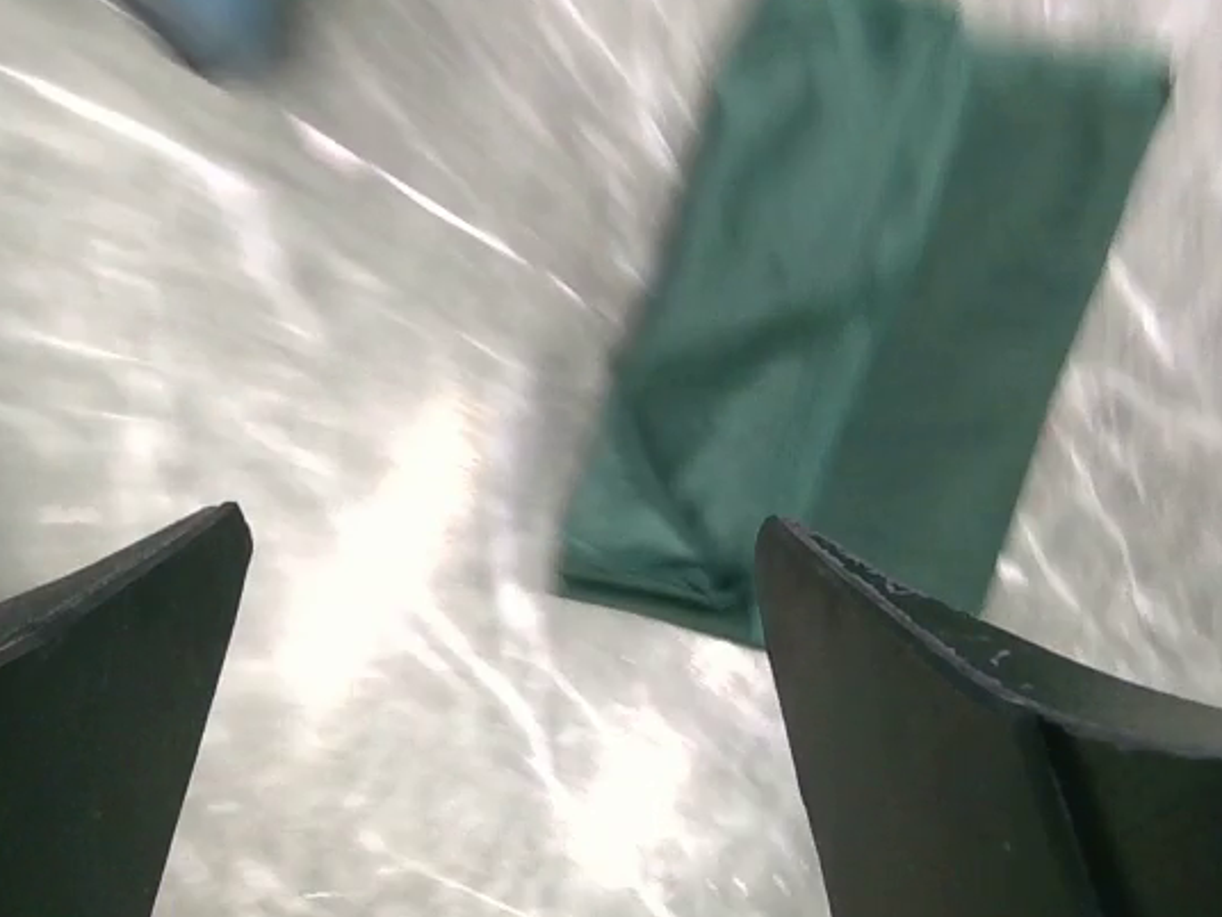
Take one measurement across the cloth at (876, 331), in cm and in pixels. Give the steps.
Real span ≈ 14.9 cm
Edge pixels: (669, 259), (1050, 393)
Span in the image = √((1050 - 669)² + (393 - 259)²) = 404 px
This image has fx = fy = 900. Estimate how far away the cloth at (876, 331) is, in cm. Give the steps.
Depth = focal length · real span / span in the image = 900 · 14.9 / 404 = 33.2 cm
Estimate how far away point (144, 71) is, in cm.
34.6
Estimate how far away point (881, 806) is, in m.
0.10
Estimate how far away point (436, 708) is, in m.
0.35
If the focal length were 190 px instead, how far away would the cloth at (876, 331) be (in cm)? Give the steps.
Depth = focal length · real span / span in the image = 190 · 14.9 / 404 = 7.0 cm
